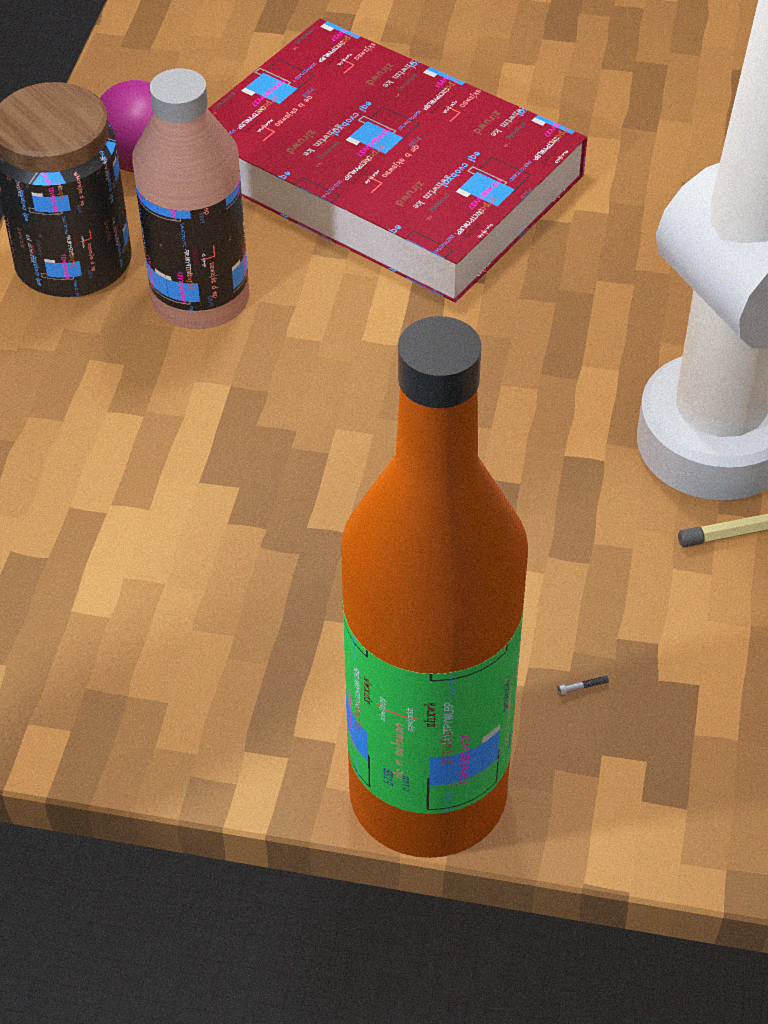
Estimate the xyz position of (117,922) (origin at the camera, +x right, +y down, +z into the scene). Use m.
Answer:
(-0.237, 0.365, 1.689)

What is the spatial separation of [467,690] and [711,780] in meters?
0.19

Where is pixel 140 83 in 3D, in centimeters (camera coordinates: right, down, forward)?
(-15.0, -26.4, 117.4)

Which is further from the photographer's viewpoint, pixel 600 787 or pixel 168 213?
pixel 168 213

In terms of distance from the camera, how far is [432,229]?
3.682ft

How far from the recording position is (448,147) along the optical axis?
1.17m

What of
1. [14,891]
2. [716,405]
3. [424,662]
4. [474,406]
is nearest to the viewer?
[474,406]

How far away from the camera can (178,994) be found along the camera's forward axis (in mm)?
1645

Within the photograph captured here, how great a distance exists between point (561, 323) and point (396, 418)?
12.3cm

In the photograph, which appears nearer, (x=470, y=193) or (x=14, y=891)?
(x=470, y=193)

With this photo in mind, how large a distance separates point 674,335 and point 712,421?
0.12 meters

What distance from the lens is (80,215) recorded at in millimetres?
1080

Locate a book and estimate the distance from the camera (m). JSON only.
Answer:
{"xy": [395, 157], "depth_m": 1.164}

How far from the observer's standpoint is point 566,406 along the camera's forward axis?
1.07m

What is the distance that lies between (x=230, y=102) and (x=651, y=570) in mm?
424

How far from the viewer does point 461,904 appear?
1699 millimetres

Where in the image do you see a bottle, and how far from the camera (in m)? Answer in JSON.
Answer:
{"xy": [190, 207], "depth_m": 1.043}

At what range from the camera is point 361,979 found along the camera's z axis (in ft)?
5.42

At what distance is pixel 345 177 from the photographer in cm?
115.2
